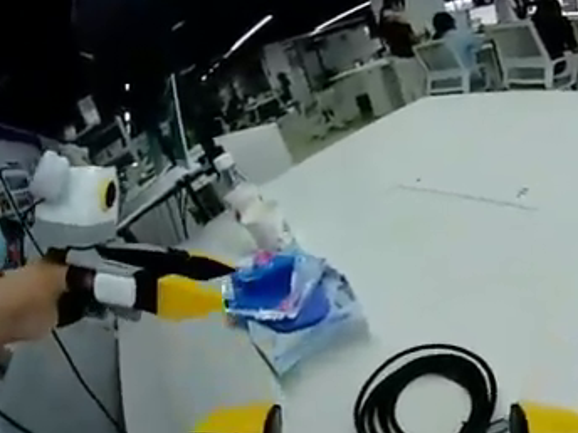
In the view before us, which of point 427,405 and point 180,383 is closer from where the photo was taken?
point 427,405

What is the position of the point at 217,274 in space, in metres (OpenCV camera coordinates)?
(-0.073, 0.056, 0.350)

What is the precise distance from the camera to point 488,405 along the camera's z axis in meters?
0.186

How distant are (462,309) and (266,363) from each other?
8.55 inches

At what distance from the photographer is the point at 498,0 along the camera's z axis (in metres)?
2.526

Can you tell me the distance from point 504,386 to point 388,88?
4427mm

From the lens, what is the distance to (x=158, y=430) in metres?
0.348

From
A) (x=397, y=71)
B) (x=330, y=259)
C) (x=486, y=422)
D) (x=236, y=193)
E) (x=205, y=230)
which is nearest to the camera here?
(x=486, y=422)

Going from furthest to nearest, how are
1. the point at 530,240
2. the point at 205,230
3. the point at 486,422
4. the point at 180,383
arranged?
1. the point at 205,230
2. the point at 180,383
3. the point at 530,240
4. the point at 486,422

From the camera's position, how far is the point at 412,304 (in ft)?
1.100

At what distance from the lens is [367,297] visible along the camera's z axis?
38.0 centimetres

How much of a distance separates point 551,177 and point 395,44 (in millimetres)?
3434

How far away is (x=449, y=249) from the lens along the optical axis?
0.382 meters

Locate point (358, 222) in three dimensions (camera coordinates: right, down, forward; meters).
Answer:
(0.110, 0.009, 0.552)

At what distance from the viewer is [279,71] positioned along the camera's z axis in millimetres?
5265

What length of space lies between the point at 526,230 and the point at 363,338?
0.739 ft

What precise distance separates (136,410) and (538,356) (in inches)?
18.77

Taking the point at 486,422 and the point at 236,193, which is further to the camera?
the point at 236,193

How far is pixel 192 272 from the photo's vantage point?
1.112 feet

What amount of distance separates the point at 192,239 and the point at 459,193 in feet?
2.190

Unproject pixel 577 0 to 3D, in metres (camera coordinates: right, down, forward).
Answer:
(2.266, -2.029, 1.887)

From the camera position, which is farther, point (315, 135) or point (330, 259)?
point (315, 135)

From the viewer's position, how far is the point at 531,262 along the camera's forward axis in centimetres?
29.3
